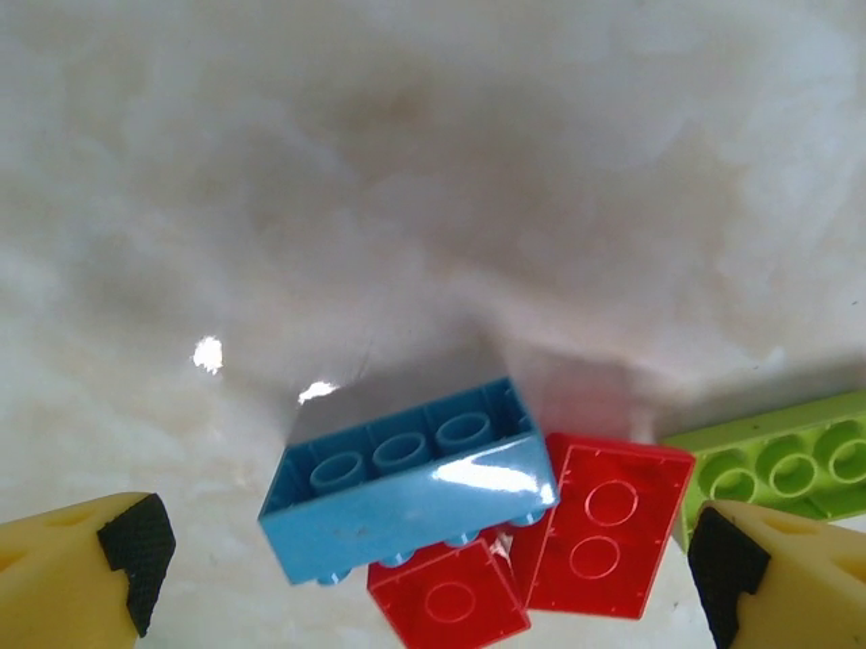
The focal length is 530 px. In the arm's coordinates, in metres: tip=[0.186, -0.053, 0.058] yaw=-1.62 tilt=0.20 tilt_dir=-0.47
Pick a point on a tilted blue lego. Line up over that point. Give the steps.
Tilted blue lego: at (406, 480)
Going straight down, the gripper lands at: (420, 462)
Offset right in the image ≈ -0.003 m
Offset up in the image ≈ -0.003 m
Image right, in the arm's axes = (cos(yaw), sin(yaw)) = (cos(-1.62), sin(-1.62)) = (-0.049, -0.999)
Image up, in the arm's axes = (-sin(yaw), cos(yaw)) = (0.999, -0.049)
Move = offset right × image right + offset up × image up = -0.003 × (-0.049, -0.999) + (-0.003) × (0.999, -0.049) = (-0.003, 0.003) m
New position = tip + move = (0.186, -0.053) + (-0.003, 0.003) = (0.183, -0.050) m
Distance to move = √((-0.003)² + 0.003²) = 0.004 m
Lined up before moving (within 0.02 m)? 0.004 < 0.02, so yes
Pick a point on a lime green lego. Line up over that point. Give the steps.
Lime green lego: at (786, 467)
Going straight down, the gripper lands at: (420, 462)
Offset right in the image ≈ 0.102 m
Offset up in the image ≈ -0.015 m
Image right, in the arm's axes = (cos(yaw), sin(yaw)) = (cos(-1.62), sin(-1.62)) = (-0.049, -0.999)
Image up, in the arm's axes = (-sin(yaw), cos(yaw)) = (0.999, -0.049)
Move = offset right × image right + offset up × image up = 0.102 × (-0.049, -0.999) + (-0.015) × (0.999, -0.049) = (-0.020, -0.101) m
New position = tip + move = (0.186, -0.053) + (-0.020, -0.101) = (0.166, -0.154) m
Distance to move = √((-0.020)² + (-0.101)²) = 0.103 m
Lined up before moving (within 0.02 m)? 0.103 ≥ 0.02, so no
